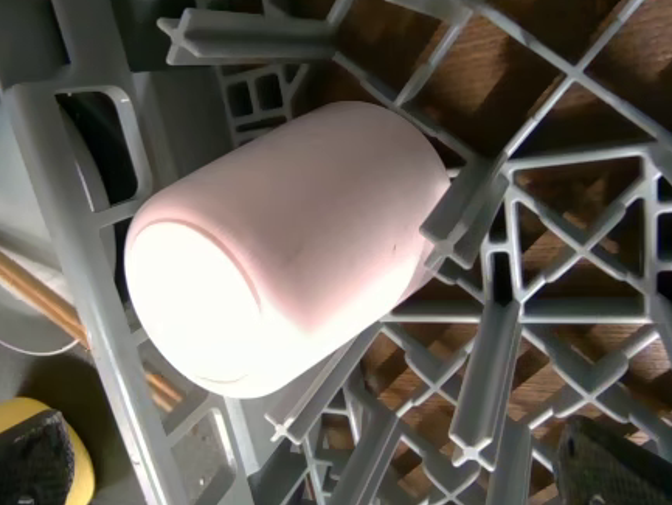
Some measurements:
<question>What depth does the camera see the pink cup located at [280, 243] at in metres?</question>
<answer>0.113 m.</answer>
<question>How far from the camera would you say the point at [45, 163] is in metres?</question>
<answer>Approximately 0.134 m.</answer>
<question>Please report the distance between the lens and the point at [412, 437]. I need it in metres.</question>
<answer>That's 0.225 m.</answer>
<question>distance camera the point at [259, 204]
I need it in metres.</question>
<answer>0.116 m.</answer>
<question>Find the distance between the point at [376, 52] and the camera. I need it in metres.</question>
<answer>I'd say 0.188 m.</answer>
<question>Need depth of the point at [255, 195] from the camera. I need it in metres.</question>
<answer>Its depth is about 0.117 m.</answer>
